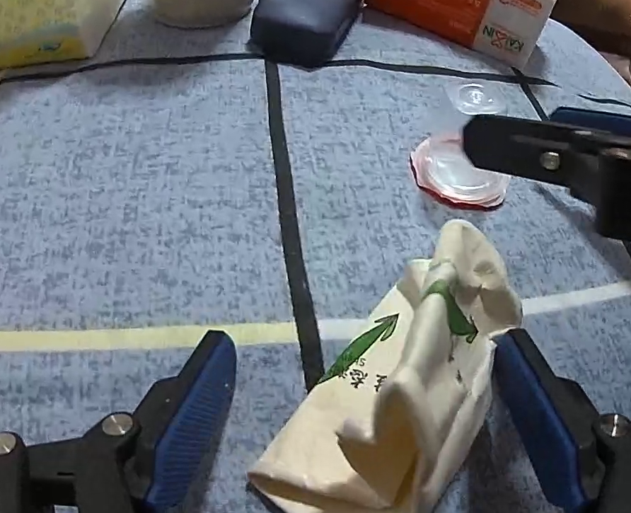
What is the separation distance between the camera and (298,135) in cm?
18.4

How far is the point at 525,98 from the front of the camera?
23.4 centimetres

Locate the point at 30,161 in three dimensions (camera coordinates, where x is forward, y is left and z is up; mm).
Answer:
(156, 125, 37)

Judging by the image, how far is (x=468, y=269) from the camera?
105mm

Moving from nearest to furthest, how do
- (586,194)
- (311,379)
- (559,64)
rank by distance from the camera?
(586,194) → (311,379) → (559,64)

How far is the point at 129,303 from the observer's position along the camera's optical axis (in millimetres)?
130

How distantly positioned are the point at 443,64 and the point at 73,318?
0.773ft

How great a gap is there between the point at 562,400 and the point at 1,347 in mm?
156

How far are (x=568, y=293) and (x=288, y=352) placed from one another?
0.11 m

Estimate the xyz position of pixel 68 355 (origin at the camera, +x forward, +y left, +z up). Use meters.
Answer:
(0.116, 0.076, -0.031)

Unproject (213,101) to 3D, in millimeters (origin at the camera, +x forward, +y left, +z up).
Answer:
(190, 48, 71)

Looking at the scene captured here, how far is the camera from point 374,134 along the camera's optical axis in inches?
7.51

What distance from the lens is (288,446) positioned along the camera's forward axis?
0.310ft

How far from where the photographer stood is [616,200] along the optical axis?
2.93 inches

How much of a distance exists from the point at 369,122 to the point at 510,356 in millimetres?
133

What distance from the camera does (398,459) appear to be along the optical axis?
0.08 m

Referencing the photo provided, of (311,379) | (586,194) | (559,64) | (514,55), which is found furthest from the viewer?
(559,64)

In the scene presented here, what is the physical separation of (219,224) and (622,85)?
1.161 ft

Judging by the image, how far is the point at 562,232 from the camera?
0.562ft

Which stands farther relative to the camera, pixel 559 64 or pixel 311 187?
pixel 559 64

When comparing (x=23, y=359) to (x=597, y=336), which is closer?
(x=23, y=359)

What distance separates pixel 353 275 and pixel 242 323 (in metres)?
0.04
